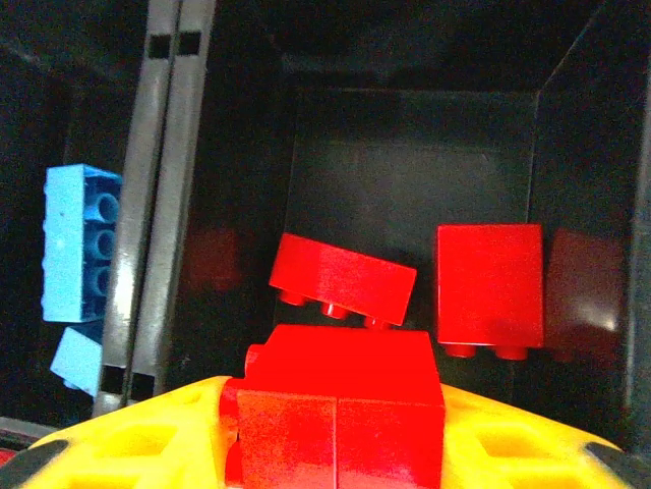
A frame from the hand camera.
Estimate the camera's range to the gripped brick at <342, 408>.

About 2.6 inches.

Using depth, how far is the gripped brick at <342, 408> from the black bin at <408, 154>?

I'd say 4.8 inches.

What's the camera depth reading for the black bin at <408, 154>?

Somewhere near 6.5 inches.

How far is the spot at pixel <245, 184> from where the picture was taken?

The spot at pixel <245, 184> sits about 5.2 inches away.

What's the straight distance from the spot at pixel <289, 237> over to the spot at pixel <499, 296>?

I'd say 2.8 inches.

Can you tell how far the spot at pixel <289, 237> is from the camera?

Its depth is about 5.5 inches.

